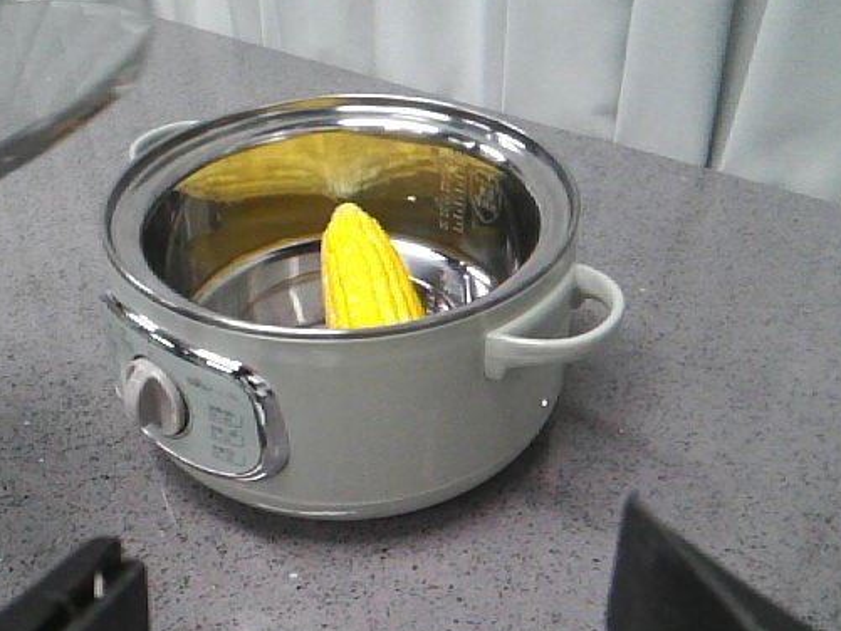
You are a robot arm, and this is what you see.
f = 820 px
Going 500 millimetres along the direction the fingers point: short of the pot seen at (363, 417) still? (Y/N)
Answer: N
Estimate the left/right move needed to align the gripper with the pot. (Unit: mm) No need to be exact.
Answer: left 2
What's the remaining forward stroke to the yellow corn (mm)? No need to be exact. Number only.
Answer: 329
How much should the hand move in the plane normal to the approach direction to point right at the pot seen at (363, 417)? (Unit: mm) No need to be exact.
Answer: left 2, down 75
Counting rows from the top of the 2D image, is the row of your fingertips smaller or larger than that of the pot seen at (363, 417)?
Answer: larger
